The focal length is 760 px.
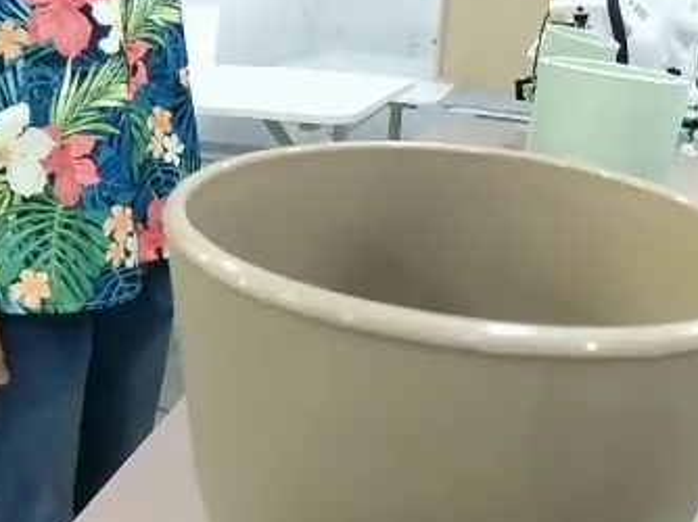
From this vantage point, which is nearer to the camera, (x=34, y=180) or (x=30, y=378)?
(x=34, y=180)

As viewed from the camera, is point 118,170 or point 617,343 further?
point 118,170

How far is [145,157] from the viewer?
25.45 inches

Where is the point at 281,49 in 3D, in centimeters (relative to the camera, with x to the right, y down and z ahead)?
(-29.8, -93.6, 324.6)

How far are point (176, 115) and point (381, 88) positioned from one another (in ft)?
2.996

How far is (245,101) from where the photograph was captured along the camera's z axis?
1273 mm

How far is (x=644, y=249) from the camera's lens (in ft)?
0.351

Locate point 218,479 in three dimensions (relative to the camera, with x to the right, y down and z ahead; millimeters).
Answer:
(-14, 23, 78)

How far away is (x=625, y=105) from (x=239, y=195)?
0.325 m

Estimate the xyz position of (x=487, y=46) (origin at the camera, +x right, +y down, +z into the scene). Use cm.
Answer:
(44.1, -68.9, 233.7)

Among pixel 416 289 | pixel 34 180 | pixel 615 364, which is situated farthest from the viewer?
pixel 34 180

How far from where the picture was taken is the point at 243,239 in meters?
0.107

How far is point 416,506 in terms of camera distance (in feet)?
0.207

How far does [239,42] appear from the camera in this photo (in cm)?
278.6

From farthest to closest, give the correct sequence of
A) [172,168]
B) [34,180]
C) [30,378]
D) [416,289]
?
1. [172,168]
2. [30,378]
3. [34,180]
4. [416,289]

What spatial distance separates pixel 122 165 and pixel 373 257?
0.503 meters

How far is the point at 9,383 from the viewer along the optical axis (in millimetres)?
602

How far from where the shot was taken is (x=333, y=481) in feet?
0.214

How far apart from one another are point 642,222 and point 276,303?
6.8 centimetres

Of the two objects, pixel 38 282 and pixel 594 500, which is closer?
pixel 594 500

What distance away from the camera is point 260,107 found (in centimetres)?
122.2

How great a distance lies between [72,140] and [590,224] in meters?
0.513

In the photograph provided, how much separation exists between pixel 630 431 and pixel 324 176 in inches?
2.66
